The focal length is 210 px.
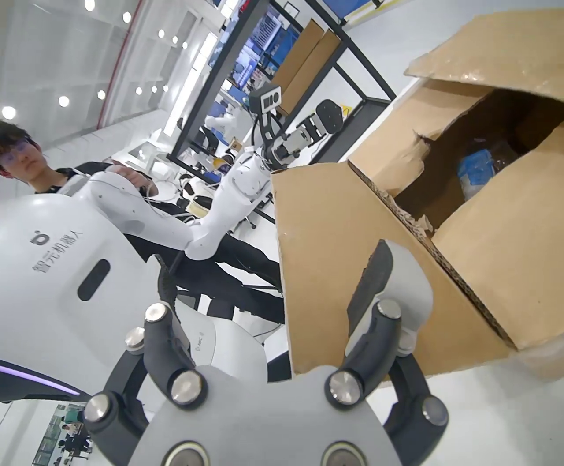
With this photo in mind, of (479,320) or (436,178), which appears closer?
(479,320)

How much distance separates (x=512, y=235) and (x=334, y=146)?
114.0 centimetres

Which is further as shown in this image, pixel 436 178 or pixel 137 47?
pixel 137 47

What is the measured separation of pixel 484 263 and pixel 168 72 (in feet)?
19.923

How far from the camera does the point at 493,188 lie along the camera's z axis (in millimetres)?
159

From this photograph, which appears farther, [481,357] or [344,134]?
[344,134]

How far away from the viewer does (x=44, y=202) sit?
11.37 inches

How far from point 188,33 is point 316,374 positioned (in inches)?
230.97

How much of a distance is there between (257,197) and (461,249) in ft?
1.524

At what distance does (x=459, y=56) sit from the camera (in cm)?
22.1

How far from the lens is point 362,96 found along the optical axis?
1067mm

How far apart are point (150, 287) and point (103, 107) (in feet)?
17.966

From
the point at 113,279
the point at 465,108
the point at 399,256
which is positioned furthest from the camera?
the point at 113,279

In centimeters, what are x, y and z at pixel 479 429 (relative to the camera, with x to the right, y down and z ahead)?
(20.9, 20.5, 19.3)

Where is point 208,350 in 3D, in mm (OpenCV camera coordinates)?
(-127, 220, 391)

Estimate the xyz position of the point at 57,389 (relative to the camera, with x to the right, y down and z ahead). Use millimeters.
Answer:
(-268, 193, 234)

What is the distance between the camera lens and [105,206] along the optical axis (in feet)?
1.530

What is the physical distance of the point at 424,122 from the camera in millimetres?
233

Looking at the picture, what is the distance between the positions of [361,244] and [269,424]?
0.482 feet

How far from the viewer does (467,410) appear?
210 mm

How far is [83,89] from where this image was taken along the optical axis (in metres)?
3.308

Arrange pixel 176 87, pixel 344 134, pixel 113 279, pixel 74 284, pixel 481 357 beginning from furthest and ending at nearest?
pixel 176 87, pixel 344 134, pixel 113 279, pixel 74 284, pixel 481 357

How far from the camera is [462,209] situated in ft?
0.564
